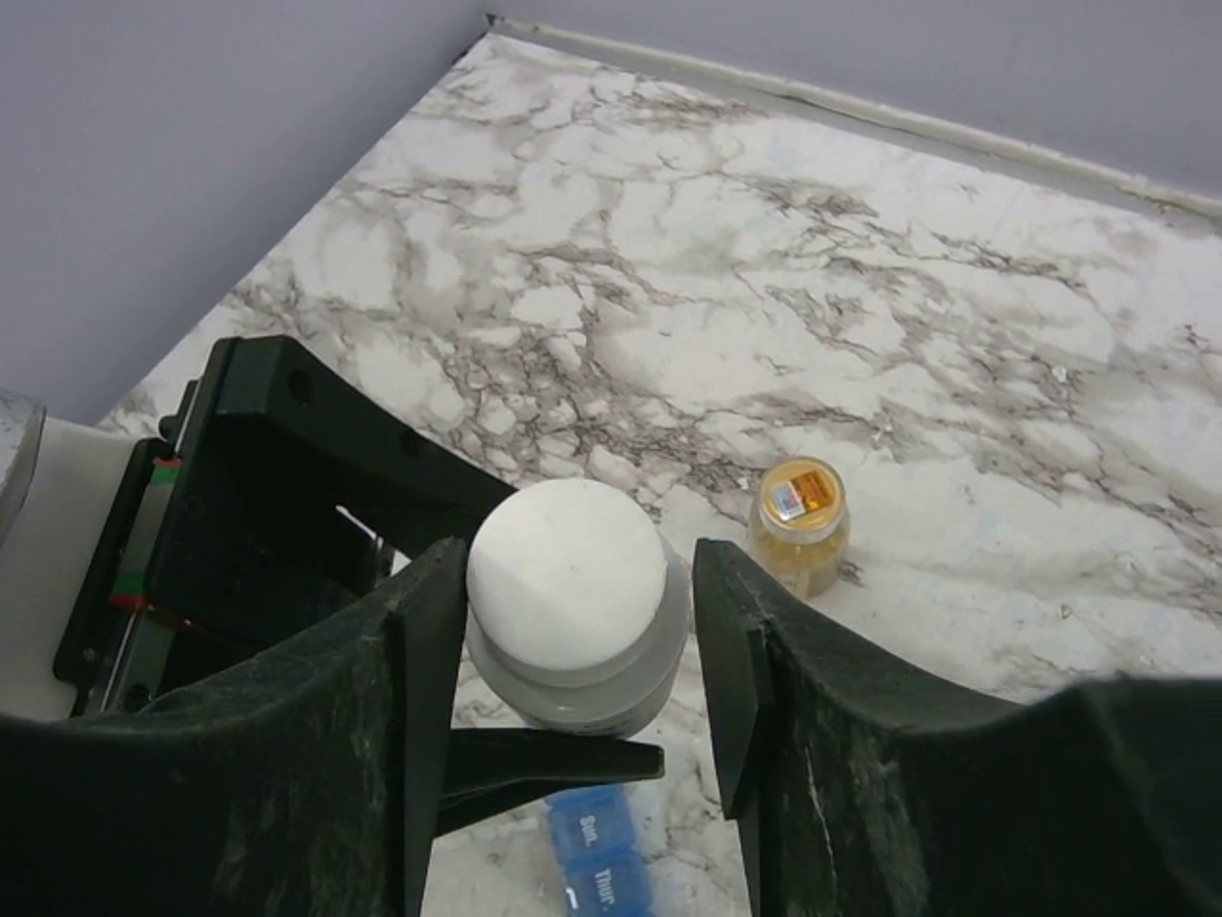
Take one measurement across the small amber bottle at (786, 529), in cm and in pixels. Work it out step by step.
Physical span ≈ 4.7 cm
Edges: (749, 529), (848, 529)
Apparent span = 848 - 749 = 99 px
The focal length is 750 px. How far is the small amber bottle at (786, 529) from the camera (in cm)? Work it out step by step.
Depth = focal length * physical span / apparent span = 750 * 4.7 / 99 = 35.6 cm
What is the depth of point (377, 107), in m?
0.716
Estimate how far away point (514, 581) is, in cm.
14.2
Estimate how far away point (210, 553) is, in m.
0.153
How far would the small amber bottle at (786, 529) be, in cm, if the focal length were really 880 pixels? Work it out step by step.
Depth = focal length * physical span / apparent span = 880 * 4.7 / 99 = 41.8 cm
